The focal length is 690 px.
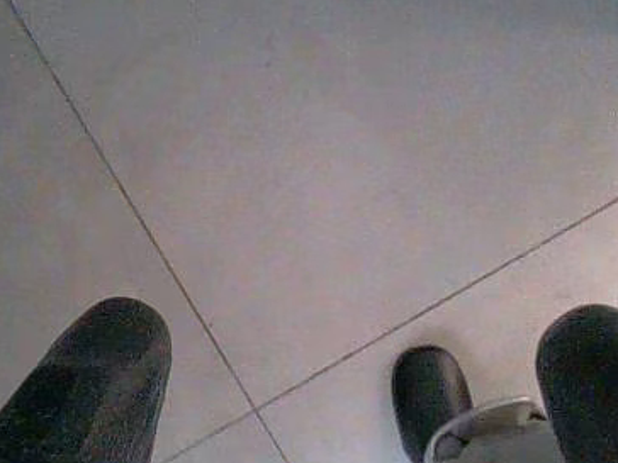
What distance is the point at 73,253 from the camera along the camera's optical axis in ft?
2.129

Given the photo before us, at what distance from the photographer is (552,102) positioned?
0.617m

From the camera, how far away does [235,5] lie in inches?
25.22

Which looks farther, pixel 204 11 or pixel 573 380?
pixel 204 11

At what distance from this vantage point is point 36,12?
0.657m

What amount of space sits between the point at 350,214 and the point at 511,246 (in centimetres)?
14.7

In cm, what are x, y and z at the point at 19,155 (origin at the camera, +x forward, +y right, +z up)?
(65.4, -27.0, 7.0)

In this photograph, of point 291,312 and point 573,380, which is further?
point 291,312

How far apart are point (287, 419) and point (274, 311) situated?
0.102 metres

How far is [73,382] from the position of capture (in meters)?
0.075

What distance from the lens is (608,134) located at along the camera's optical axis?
0.612 metres

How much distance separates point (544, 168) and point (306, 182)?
8.31 inches

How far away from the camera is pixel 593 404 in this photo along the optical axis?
0.085m

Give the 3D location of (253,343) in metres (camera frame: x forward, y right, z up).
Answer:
(0.631, -0.050, -0.104)

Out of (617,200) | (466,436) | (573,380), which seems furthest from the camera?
(617,200)

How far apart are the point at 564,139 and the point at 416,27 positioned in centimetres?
16.4

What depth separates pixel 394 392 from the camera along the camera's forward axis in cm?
61.7

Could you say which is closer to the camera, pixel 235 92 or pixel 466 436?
pixel 466 436

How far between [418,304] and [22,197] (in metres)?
0.382

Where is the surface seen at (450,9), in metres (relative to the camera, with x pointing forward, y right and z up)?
(0.625, 0.126, 0.194)

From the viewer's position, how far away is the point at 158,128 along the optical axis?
2.113ft

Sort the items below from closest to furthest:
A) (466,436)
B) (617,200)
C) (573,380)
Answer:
(573,380)
(466,436)
(617,200)

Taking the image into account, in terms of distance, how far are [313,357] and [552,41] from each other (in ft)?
1.153
